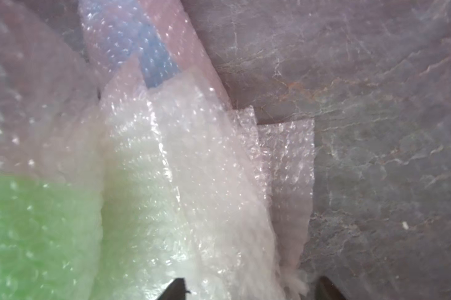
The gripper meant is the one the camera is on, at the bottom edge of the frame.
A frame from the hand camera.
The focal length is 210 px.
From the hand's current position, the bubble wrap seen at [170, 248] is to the left.
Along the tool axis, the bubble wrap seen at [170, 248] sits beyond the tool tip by 37 mm.
